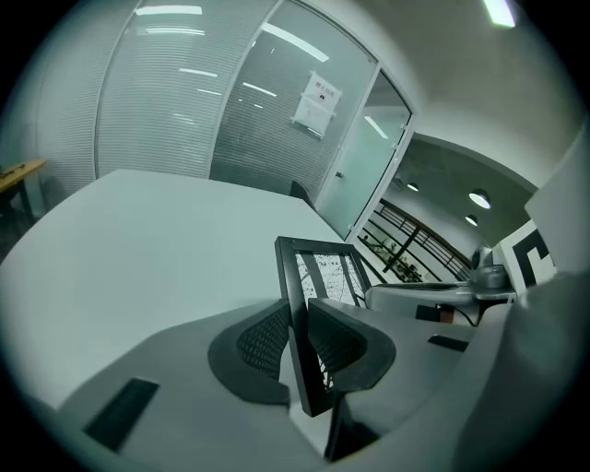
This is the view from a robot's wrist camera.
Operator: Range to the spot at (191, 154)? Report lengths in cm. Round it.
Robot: 84 cm
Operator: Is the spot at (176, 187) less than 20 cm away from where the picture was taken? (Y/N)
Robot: N
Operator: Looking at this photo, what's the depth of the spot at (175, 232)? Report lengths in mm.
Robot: 248 mm
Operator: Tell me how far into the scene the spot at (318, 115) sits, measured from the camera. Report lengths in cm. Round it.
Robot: 102 cm
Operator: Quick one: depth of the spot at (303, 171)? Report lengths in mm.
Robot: 1324 mm
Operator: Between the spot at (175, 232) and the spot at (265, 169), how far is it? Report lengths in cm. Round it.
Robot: 108 cm
